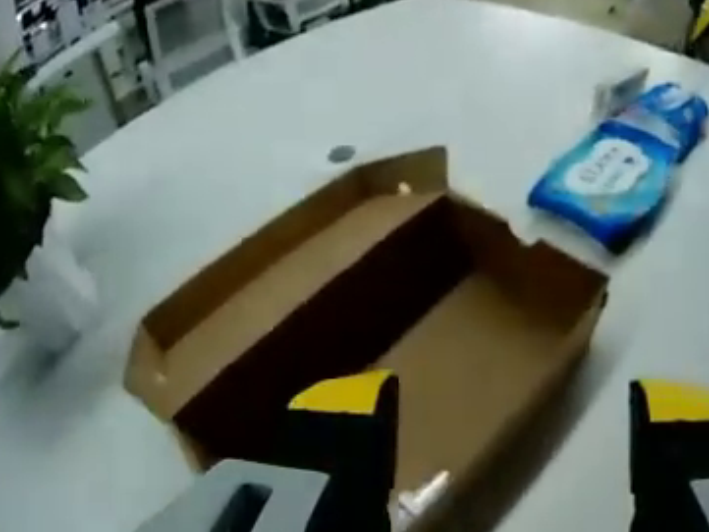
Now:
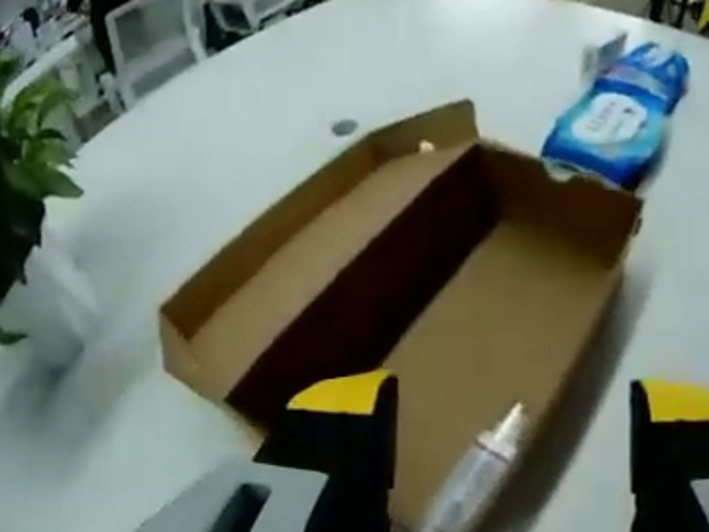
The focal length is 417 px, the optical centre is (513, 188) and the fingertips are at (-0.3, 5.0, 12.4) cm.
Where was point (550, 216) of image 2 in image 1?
[514, 277]
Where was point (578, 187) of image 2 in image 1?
[542, 253]
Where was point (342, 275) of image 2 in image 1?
[299, 312]
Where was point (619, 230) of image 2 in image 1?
[580, 301]
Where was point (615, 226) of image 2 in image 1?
[576, 297]
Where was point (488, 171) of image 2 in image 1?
[458, 222]
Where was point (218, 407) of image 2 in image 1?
[167, 425]
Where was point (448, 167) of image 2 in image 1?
[415, 215]
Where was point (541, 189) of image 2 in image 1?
[507, 248]
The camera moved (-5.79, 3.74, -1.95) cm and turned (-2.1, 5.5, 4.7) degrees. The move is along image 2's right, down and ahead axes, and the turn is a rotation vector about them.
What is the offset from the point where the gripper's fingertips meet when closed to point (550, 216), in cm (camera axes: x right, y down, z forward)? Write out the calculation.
Match in image 1: (514, 277)
Lens distortion: small
With the camera's turn undone = (514, 277) rotated by (2.1, -5.5, -4.7) degrees = (481, 263)
Parallax in x = 481 − 550 = -69 px
Pixels from centre = 481 − 513 = -32 px
Depth = (focal length × move right − pixels from centre × move ahead) / parallax = (417 × (-5.79) − (-32) × (-1.95)) / (-69) = (-2414.43 − 62.4) / (-69) = -2476.83 / (-69) = 35.9 cm
Right of the camera = (x − centre x) × depth / focal length = (550 − 513) × 35.9 / 417 = 3.2 cm
Down from the camera = (y − centre y) × depth / focal length = (216 − 188) × 35.9 / 417 = 2.4 cm
Offset = (right, down, depth) − fingertips = (3.2, 2.4, 35.9) − (-0.3, 5.0, 12.4) = (3.5, -2.6, 23.5) cm
Would the fingertips close on that exact spot? no
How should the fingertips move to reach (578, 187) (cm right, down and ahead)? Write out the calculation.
Match in image 1: (542, 253)
Lens distortion: small
With the camera's turn undone = (542, 253) rotated by (2.1, -5.5, -4.7) degrees = (506, 236)
Parallax in x = 506 − 578 = -72 px
Pixels from centre = 506 − 513 = -7 px
Depth = (focal length × move right − pixels from centre × move ahead) / parallax = (417 × (-5.79) − (-7) × (-1.95)) / (-72) = (-2414.43 − 13.65) / (-72) = -2428.08 / (-72) = 33.7 cm
Right of the camera = (x − centre x) × depth / focal length = (578 − 513) × 33.7 / 417 = 5.3 cm
Down from the camera = (y − centre y) × depth / focal length = (187 − 188) × 33.7 / 417 = -0.1 cm
Offset = (right, down, depth) − fingertips = (5.3, -0.1, 33.7) − (-0.3, 5.0, 12.4) = (5.6, -5.1, 21.3) cm
Would the fingertips close on that exact spot? no
